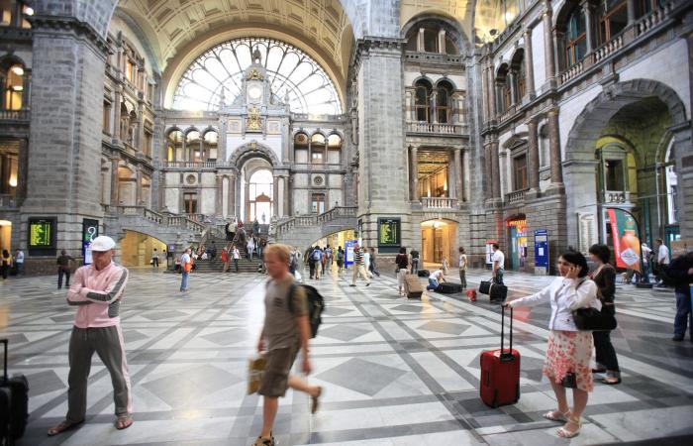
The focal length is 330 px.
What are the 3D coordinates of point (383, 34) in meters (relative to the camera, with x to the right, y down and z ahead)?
(2.36, -12.01, 21.23)

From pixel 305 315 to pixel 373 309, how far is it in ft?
20.3

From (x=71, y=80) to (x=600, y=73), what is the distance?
2721cm

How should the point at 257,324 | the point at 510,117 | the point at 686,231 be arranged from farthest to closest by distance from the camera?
the point at 510,117 > the point at 686,231 > the point at 257,324

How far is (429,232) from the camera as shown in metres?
30.6

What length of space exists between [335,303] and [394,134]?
14539 mm

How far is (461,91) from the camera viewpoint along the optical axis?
79.7 ft

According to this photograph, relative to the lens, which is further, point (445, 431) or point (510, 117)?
point (510, 117)

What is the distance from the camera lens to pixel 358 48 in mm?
21484

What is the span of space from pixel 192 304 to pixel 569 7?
2147 centimetres

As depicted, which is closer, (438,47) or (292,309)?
(292,309)

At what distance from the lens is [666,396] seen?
361 cm

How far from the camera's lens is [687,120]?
1081cm

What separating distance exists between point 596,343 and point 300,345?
382 centimetres

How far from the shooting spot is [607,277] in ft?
12.9

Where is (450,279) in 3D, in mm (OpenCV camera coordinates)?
(4761, 2595, 15195)

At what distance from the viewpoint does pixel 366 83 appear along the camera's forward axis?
833 inches

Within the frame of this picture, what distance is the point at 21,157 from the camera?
1925 cm

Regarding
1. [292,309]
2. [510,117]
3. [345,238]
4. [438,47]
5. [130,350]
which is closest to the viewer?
[292,309]

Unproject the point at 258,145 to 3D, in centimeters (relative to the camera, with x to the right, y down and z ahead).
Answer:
(-871, -772, 3312)

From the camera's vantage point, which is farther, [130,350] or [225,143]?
[225,143]

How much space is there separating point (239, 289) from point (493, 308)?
28.2 ft

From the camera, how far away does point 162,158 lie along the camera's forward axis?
32.2 m
